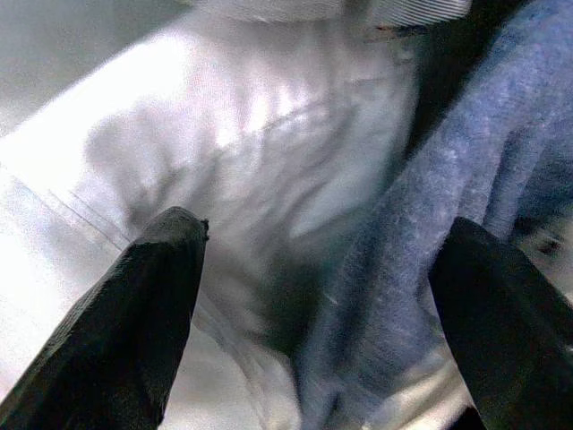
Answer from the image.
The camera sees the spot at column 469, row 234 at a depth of 3.2 inches.
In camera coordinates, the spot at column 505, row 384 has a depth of 2.7 inches.
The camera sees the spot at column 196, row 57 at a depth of 4.0 inches.
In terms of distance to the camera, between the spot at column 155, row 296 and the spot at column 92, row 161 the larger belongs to the spot at column 92, row 161.
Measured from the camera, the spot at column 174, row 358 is 3.1 inches away.
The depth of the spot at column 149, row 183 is 4.0 inches.
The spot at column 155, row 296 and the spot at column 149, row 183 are 1.8 inches apart.
